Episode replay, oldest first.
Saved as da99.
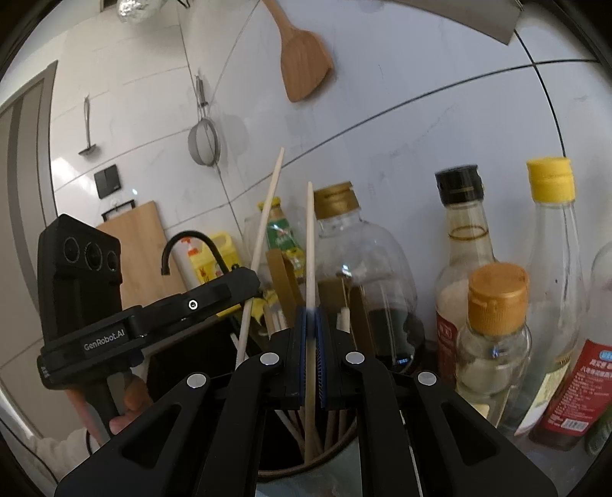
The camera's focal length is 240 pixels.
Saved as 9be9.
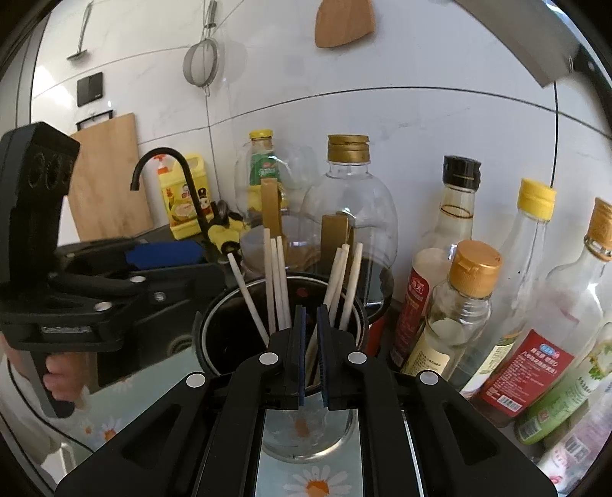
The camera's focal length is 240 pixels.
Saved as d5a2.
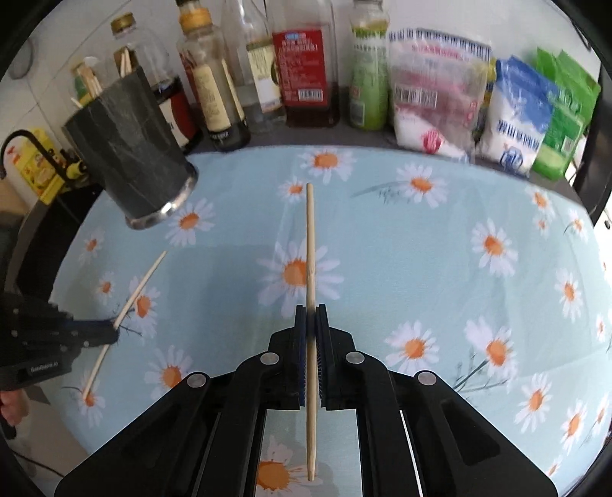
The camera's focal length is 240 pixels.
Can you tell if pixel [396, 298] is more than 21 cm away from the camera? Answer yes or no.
No.
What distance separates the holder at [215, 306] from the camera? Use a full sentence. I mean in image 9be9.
The holder at [215, 306] has a depth from the camera of 15.3 cm.
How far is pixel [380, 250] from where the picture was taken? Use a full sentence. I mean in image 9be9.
Measured from the camera, pixel [380, 250] is 19.0 cm away.
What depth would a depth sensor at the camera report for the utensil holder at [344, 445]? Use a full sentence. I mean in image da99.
In camera coordinates, the utensil holder at [344, 445] has a depth of 7.5 cm.
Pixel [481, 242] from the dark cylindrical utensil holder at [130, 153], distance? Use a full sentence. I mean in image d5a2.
The estimated distance from the dark cylindrical utensil holder at [130, 153] to pixel [481, 242] is 34.1 cm.
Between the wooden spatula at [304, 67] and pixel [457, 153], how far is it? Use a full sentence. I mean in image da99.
The distance of pixel [457, 153] from the wooden spatula at [304, 67] is about 20.5 cm.
